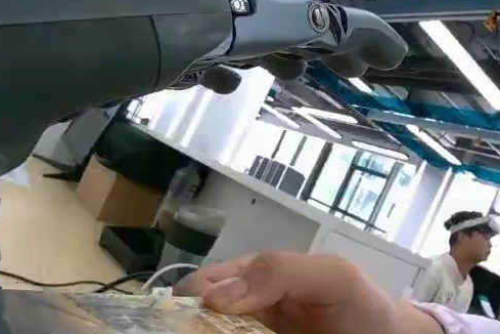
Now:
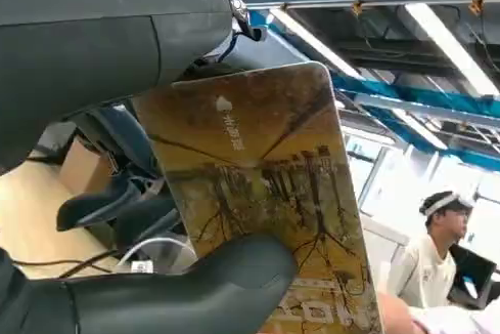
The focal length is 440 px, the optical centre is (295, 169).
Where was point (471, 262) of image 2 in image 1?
[489, 281]
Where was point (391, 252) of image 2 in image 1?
[412, 276]
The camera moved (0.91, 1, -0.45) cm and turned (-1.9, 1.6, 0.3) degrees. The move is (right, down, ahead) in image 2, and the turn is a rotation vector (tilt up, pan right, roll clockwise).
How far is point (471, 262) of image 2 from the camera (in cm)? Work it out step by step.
Match in image 1: (489, 281)
Lens distortion: small
With the camera's turn undone = (489, 281) rotated by (1.9, -1.6, -0.3) degrees = (474, 263)
Shift in x = 474 - 471 = 3 px, too small to triangulate
Depth ~ 286.8 cm
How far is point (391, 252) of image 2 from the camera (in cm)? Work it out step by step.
Match in image 1: (412, 276)
Lens distortion: small
With the camera's turn undone = (412, 276) rotated by (1.9, -1.6, -0.3) degrees = (399, 259)
Shift in x = 399 - 391 = 8 px, too small to triangulate
Depth ~ 63.7 cm
